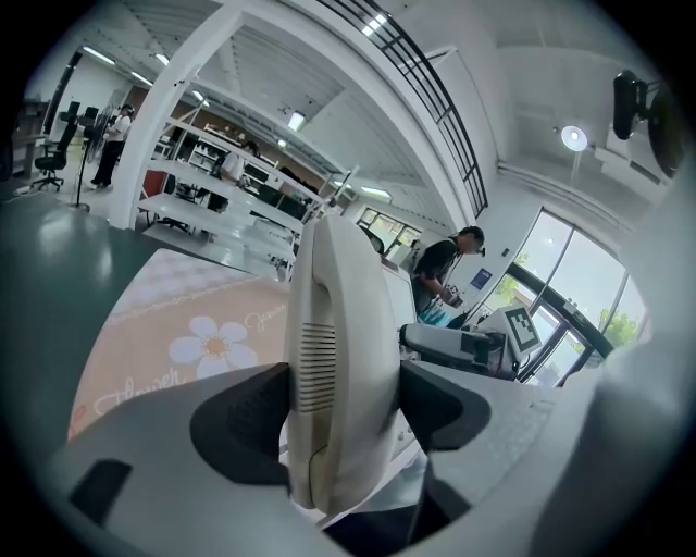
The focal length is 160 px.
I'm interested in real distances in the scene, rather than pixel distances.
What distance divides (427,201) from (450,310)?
238.3cm

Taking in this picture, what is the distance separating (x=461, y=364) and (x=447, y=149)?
8.809 feet

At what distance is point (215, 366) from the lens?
0.784ft

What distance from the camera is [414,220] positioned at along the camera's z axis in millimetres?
4361

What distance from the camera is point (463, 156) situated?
2095mm

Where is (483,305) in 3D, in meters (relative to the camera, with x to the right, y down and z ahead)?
(2.853, 0.514, 2.821)

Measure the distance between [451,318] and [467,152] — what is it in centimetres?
320.5

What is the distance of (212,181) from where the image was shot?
130.0cm

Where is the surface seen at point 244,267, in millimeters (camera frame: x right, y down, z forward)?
(-1368, -181, 2008)

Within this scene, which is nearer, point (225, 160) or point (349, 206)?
point (225, 160)

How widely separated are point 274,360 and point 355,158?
4204mm

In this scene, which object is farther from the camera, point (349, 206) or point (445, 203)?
point (349, 206)

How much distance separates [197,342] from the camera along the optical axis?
0.249 m

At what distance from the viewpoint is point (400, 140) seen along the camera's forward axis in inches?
61.31

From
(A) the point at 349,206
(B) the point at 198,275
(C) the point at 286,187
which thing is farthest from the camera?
(A) the point at 349,206

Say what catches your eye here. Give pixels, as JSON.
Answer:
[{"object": "handset", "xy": [337, 348]}]

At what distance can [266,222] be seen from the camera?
2.176 metres

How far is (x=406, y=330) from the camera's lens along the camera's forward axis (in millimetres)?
147
